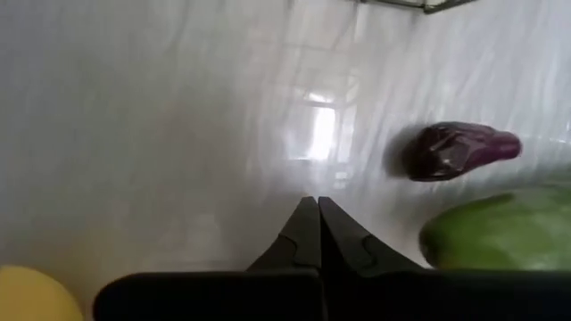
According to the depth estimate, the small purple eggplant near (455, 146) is 115 mm from the camera.
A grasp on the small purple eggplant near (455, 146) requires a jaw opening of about 21 mm.
